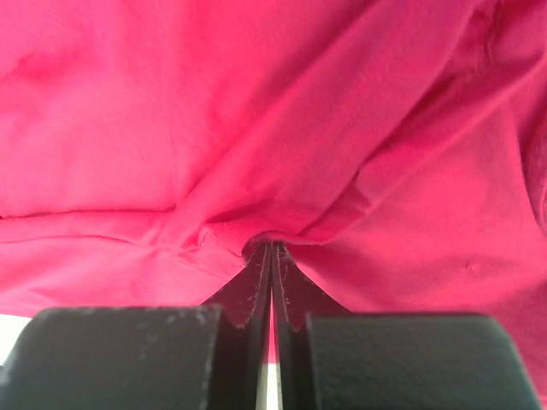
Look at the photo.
Please tell me the depth of point <340, 40> as seen from the camera.
=> Around 11.3 cm.
Judge whether point <161, 94> lies more than 20 cm away from the camera.
=> No.
From the camera's point of view, is point <7, 330> or point <365, 48> farther away?
=> Point <7, 330>.
Looking at this photo, is point <448, 27> farther from the camera than point <277, 166>?
=> No.
Could you estimate how far point <167, 50> is from the camera?
=> Around 13.1 cm.
How far off is point <167, 50> from point <448, 27>?
=> Around 10.0 cm.
